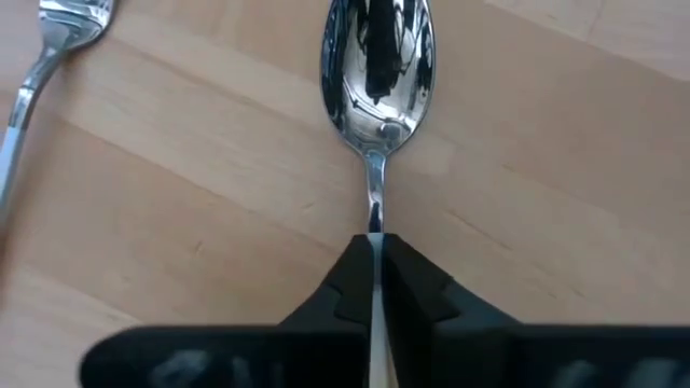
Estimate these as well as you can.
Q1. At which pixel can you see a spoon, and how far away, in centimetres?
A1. (377, 65), 9.7 cm

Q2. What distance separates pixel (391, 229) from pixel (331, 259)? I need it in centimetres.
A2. About 2.0 cm

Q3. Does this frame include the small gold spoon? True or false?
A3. False

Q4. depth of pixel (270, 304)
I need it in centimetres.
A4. About 10.4 cm

